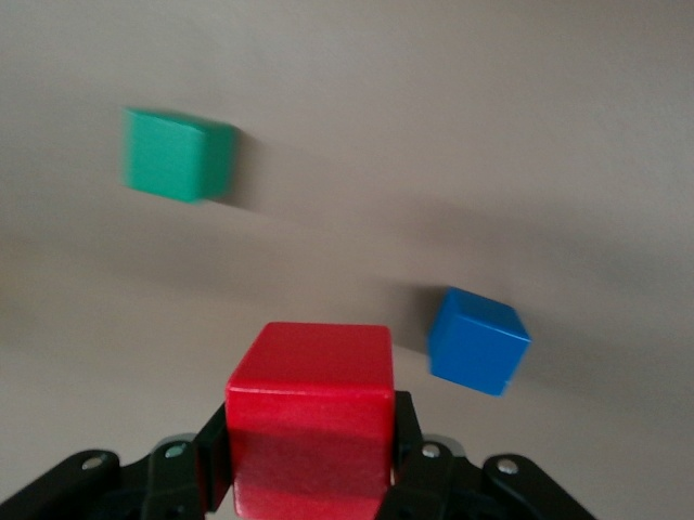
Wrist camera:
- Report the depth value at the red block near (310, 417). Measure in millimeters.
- Approximately 127 mm.
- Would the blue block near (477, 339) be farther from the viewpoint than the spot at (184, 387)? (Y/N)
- N
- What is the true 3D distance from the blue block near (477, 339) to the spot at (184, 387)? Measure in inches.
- Approximately 10.0 in.
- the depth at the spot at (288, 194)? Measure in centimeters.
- The camera is 30.4 cm from the spot at (288, 194).
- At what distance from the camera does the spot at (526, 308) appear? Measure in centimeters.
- I'd say 30.7 cm.
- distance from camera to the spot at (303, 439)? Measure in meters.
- Around 0.129 m.
